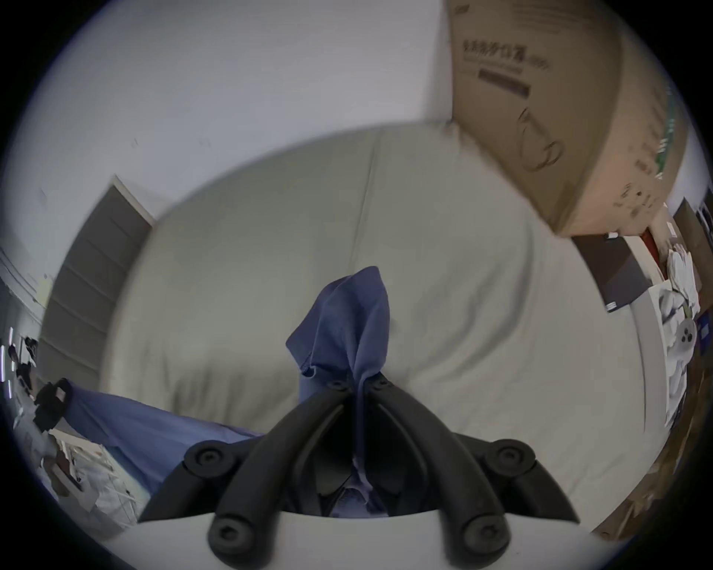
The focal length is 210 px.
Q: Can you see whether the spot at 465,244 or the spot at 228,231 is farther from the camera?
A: spot at 228,231
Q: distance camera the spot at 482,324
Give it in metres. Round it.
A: 0.23
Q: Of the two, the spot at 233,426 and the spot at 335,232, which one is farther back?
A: spot at 335,232
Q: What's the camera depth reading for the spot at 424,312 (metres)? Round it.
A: 0.26
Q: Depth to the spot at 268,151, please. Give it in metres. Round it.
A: 0.64
